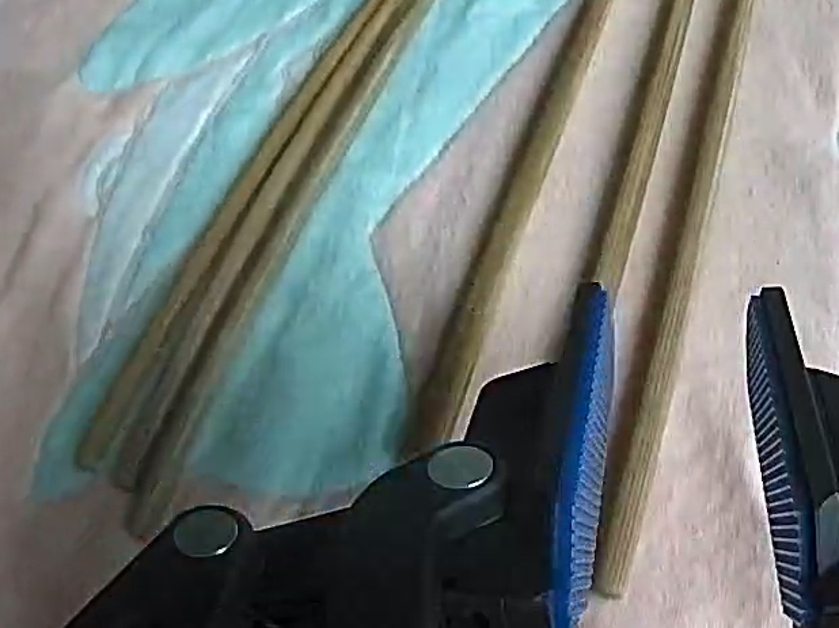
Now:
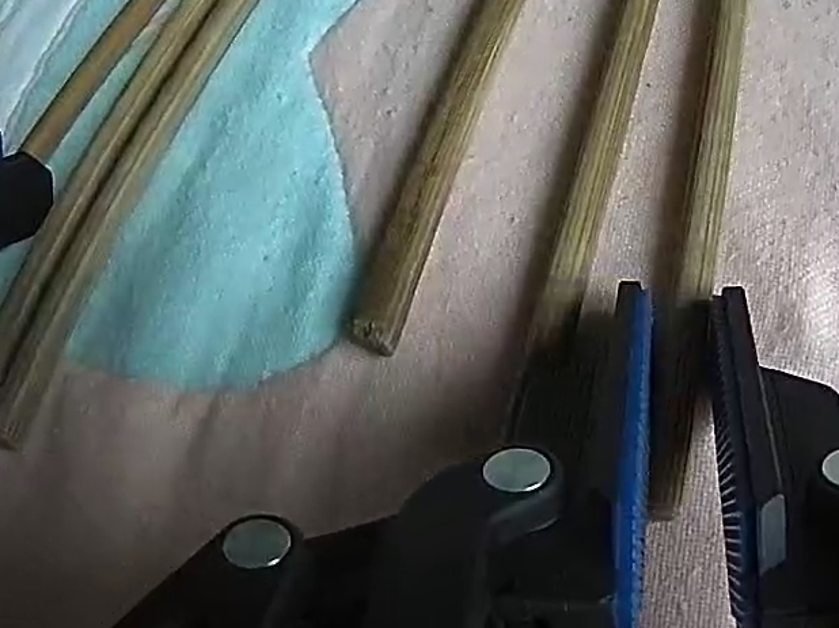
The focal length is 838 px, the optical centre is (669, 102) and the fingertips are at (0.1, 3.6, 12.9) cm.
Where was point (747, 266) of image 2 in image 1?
[700, 415]
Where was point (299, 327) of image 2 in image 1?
[366, 455]
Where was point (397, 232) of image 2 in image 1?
[438, 385]
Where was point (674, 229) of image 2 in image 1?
[636, 388]
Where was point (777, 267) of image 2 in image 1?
[723, 418]
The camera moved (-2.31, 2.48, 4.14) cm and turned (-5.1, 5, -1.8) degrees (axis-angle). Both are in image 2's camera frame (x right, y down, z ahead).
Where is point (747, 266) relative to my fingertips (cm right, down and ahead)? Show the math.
Same point in image 1: (700, 415)
Lens distortion: small
Corrected for the turn = (700, 415) rotated by (5.1, -5, 1.8) degrees = (619, 332)
Shift in x = 619 - 747 = -128 px
Pixels from centre = 619 - 669 = -50 px
Depth = (focal length × move right - pixels from centre × move ahead) / shift = (838 × (-2.31) - (-50) × 4.14) / (-128) = (-1935.78 - (-207)) / (-128) = -1728.78 / (-128) = 13.5 cm
Right of the camera = (x - centre x) × depth / focal length = (747 - 669) × 13.5 / 838 = 1.3 cm
Down from the camera = (y - centre y) × depth / focal length = (266 - 102) × 13.5 / 838 = 2.6 cm
From the fingertips = (right, down, depth) - fingertips = (1.3, 2.6, 13.5) - (0.1, 3.6, 12.9) = (1.2, -1.0, 0.6) cm
Is that point where the fingertips would close? maybe
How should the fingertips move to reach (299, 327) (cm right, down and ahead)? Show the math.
Same point in image 1: (366, 455)
Lens distortion: too large to triangulate
Depth ≈ 12.8 cm
Right of the camera ≈ -6.2 cm
Down from the camera ≈ 3.8 cm
From the fingertips = (right, down, depth) - fingertips = (-6.2, 3.8, 12.8) - (0.1, 3.6, 12.9) = (-6.3, 0.2, -0.1) cm
Is that point where the fingertips would close? no
